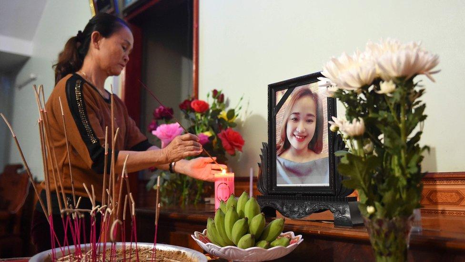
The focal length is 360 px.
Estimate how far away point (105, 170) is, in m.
0.680
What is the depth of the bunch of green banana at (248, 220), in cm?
70.5
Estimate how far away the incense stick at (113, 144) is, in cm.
66.7
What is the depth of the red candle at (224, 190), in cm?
109.6
